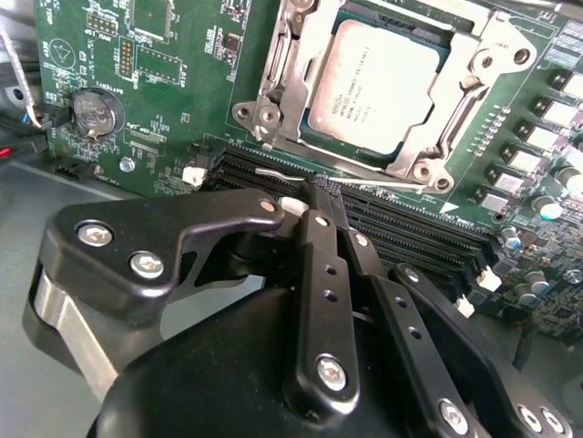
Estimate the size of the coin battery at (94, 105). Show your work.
Actual size ≈ 2.2 cm
Edge pixels: (89, 88), (105, 136)
Size in pixels = sqrt((105 - 89)^2 + (136 - 88)^2) = 51 px
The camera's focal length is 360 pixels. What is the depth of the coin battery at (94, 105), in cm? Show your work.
Distance = focal length * actual size / size in pixels = 360 * 2.2 / 51 = 15.5 cm
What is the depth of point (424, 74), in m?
0.132
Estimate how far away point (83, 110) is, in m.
0.165
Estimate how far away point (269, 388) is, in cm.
6.5
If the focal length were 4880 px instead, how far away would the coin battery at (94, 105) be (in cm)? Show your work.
Distance = focal length * actual size / size in pixels = 4880 * 2.2 / 51 = 210.5 cm
